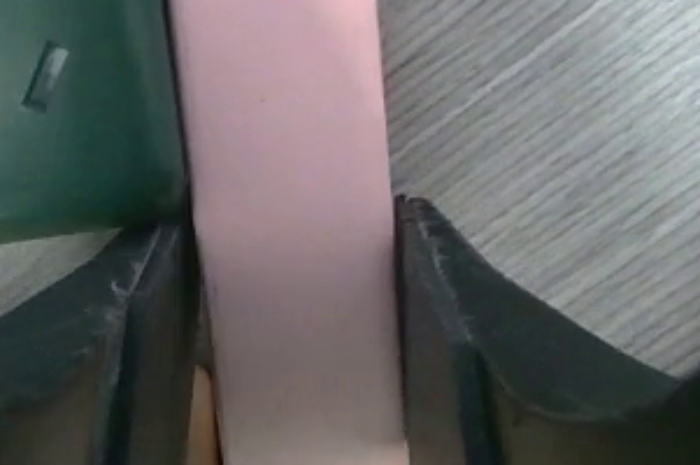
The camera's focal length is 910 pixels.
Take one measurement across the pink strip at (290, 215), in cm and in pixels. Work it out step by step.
Real span: about 2.6 cm
Opposite edges: (197, 222), (389, 208)
Span in the image = sqrt((389 - 197)^2 + (222 - 208)^2) = 193 px
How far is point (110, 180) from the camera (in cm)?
10.8
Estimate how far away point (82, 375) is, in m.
0.074
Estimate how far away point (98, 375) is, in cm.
7.9
